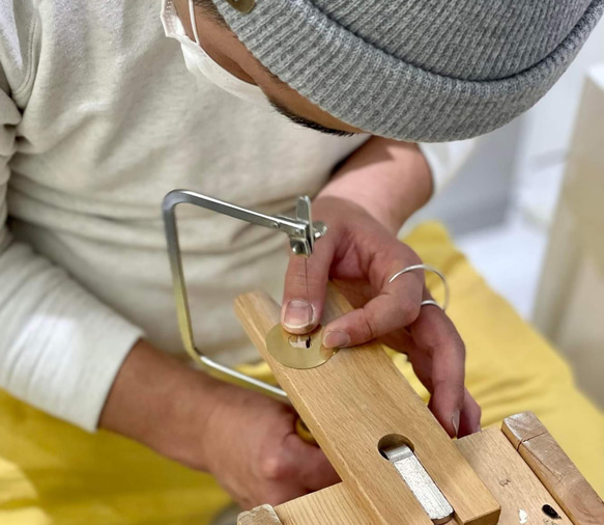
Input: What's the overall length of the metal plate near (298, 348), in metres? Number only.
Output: 0.04
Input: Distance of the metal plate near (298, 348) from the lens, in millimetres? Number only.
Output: 769
